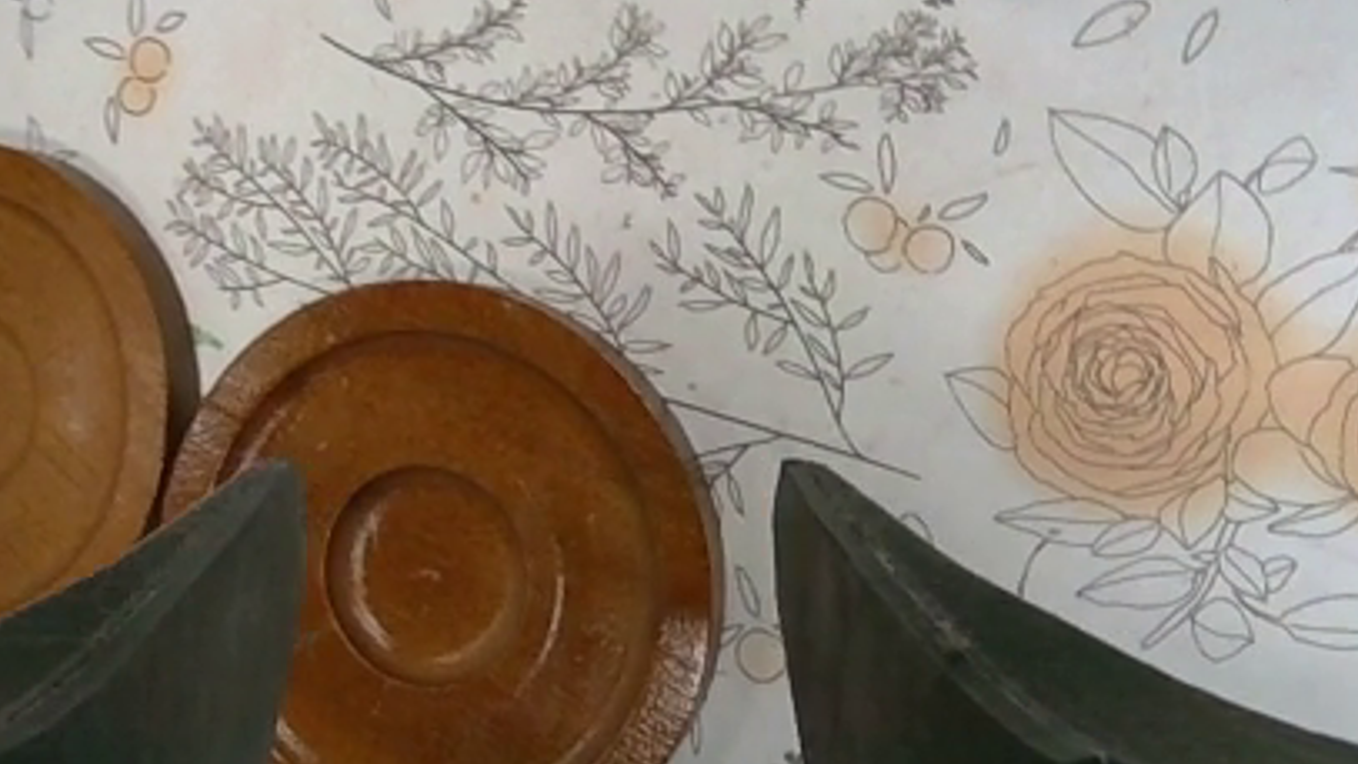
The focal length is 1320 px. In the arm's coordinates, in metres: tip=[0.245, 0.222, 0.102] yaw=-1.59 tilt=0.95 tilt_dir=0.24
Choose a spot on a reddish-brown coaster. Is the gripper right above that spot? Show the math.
Reddish-brown coaster: at (505, 645)
Going straight down, the gripper lands at: (706, 452)
Gap right in the picture ≈ -0.036 m
Gap up in the picture ≈ -0.036 m
Picture right, in the arm's axes = (cos(yaw), sin(yaw)) = (cos(-1.59), sin(-1.59)) = (-0.019, -1.000)
Picture up, in the arm's axes = (-sin(yaw), cos(yaw)) = (1.000, -0.019)
Move = gap right × picture right + gap up × picture up = -0.036 × (-0.019, -1.000) + (-0.036) × (1.000, -0.019) = (-0.035, 0.037) m
Target = tip + move = (0.245, 0.222) + (-0.035, 0.037) = (0.210, 0.259) m
Length of the move = √((-0.035)² + 0.037²) = 0.051 m
Lined up (within 0.02 m)? 0.051 ≥ 0.02, so no
